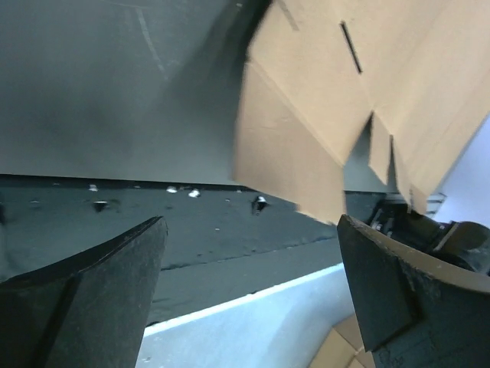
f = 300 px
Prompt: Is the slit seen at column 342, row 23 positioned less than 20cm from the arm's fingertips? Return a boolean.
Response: true

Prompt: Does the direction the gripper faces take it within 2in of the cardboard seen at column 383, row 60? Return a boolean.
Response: false

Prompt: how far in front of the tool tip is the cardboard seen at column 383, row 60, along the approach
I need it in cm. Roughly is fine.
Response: 16

